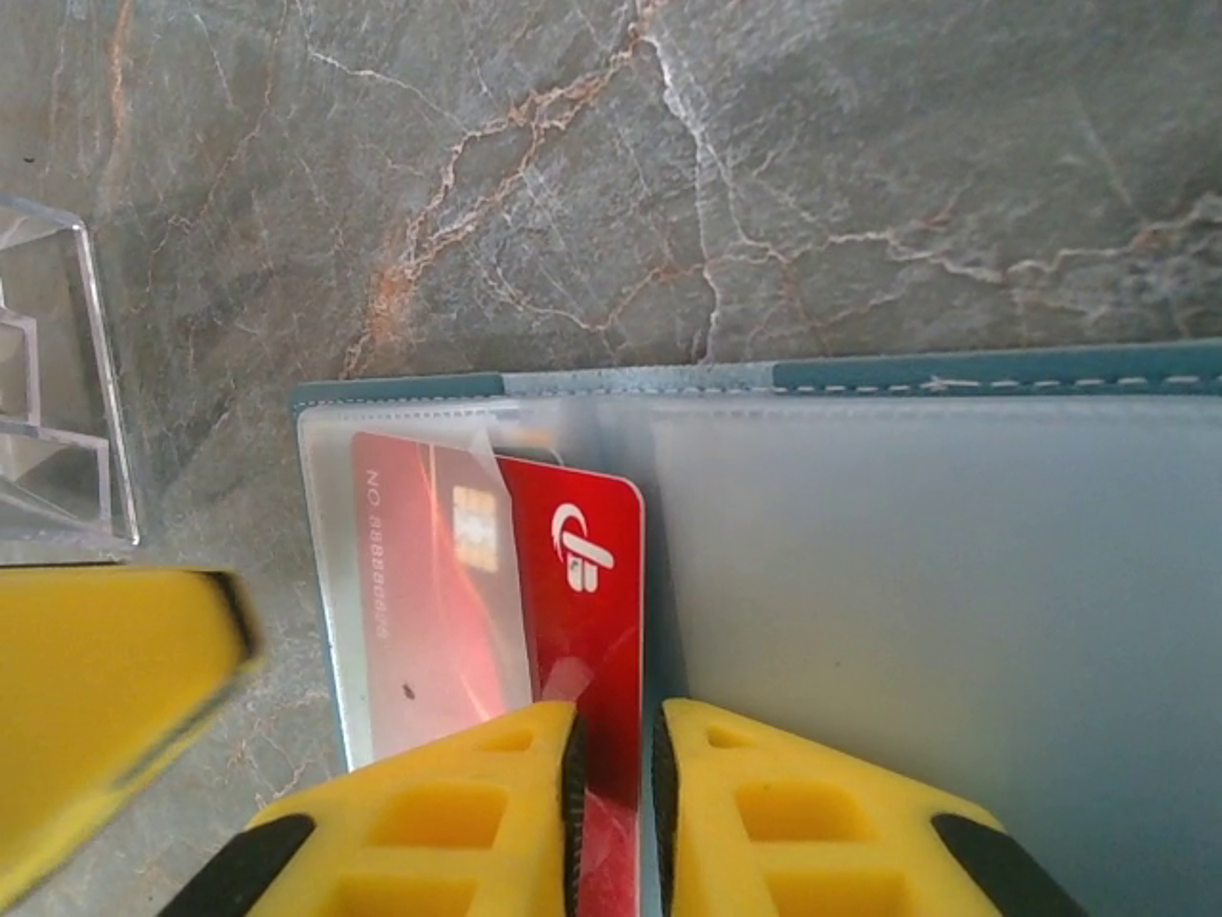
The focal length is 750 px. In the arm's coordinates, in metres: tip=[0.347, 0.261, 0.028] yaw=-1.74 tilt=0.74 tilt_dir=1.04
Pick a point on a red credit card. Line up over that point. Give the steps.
Red credit card: pixel (596, 593)
Where the gripper would land: (621, 733)
Gap right in the picture: about -0.002 m
Gap up in the picture: about 0.019 m
Picture right, in the arm's axes = (cos(yaw), sin(yaw)) = (cos(-1.74), sin(-1.74)) = (-0.168, -0.986)
Picture up, in the arm's axes = (-sin(yaw), cos(yaw)) = (0.986, -0.168)
Move = gap right * picture right + gap up * picture up = -0.002 * (-0.168, -0.986) + 0.019 * (0.986, -0.168) = (0.019, -0.001) m
Target = tip + move = (0.347, 0.261) + (0.019, -0.001) = (0.366, 0.260) m
Length of the move = sqrt(0.019^2 + (-0.001)^2) = 0.019 m
Lined up already (within 0.02 m)? 0.019 < 0.02, so yes
